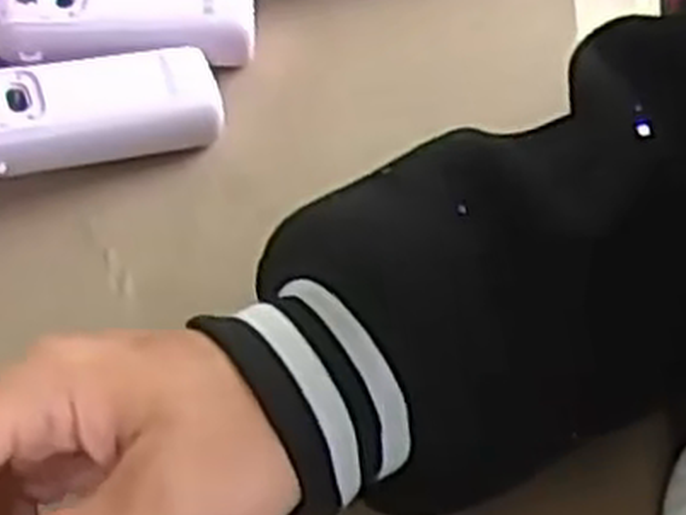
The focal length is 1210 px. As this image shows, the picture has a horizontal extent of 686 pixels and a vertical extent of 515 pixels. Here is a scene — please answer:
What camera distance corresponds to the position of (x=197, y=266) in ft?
1.50

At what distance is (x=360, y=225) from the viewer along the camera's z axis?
35.1 centimetres

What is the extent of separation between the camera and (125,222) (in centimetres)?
46.1

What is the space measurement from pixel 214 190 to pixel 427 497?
16.6 centimetres

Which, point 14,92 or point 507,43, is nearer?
point 14,92

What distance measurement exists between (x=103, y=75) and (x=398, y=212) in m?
0.17

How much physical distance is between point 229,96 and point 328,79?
0.04m

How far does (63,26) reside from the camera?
483mm

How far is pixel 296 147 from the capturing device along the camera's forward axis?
0.48 meters

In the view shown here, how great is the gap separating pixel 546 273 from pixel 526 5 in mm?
221

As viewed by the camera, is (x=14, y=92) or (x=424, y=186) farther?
(x=14, y=92)

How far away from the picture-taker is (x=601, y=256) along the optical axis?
0.34 meters

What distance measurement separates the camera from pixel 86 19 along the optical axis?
0.48 metres

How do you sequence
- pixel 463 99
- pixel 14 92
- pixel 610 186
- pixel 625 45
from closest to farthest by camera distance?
pixel 610 186
pixel 625 45
pixel 14 92
pixel 463 99

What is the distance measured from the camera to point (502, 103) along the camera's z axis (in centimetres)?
50.4

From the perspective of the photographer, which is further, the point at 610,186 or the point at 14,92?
the point at 14,92

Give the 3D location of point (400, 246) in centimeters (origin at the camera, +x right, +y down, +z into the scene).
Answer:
(1.6, -0.3, 34.7)

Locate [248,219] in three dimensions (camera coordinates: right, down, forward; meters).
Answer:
(-0.037, -0.015, 0.468)

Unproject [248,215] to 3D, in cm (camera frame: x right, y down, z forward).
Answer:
(-3.7, -1.6, 46.9)

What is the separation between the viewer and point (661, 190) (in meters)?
0.35

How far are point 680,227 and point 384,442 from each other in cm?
10.3

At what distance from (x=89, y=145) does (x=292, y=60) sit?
98 mm

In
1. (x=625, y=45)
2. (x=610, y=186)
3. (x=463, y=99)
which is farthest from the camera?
(x=463, y=99)
